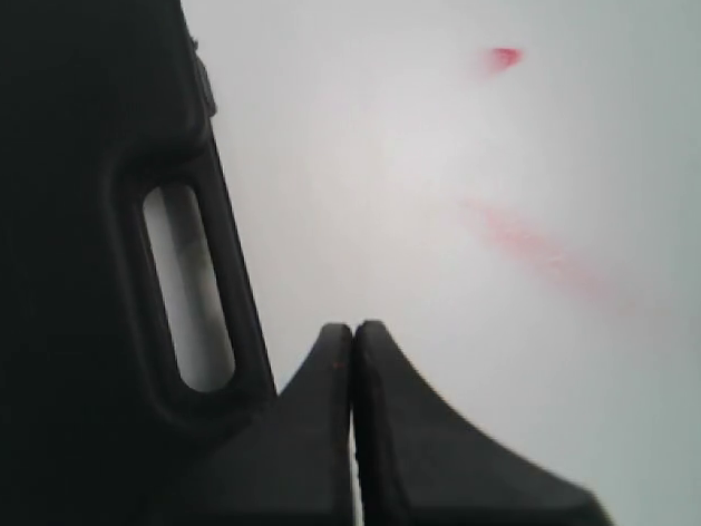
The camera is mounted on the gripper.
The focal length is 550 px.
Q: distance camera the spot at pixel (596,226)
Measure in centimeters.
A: 31.2 cm
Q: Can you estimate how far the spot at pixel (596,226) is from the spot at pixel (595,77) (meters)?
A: 0.088 m
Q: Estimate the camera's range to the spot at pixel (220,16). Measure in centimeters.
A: 27.4 cm
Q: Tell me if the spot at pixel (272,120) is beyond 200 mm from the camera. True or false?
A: True
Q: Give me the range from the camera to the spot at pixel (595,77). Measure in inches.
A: 12.6 in
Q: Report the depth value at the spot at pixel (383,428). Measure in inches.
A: 3.0 in
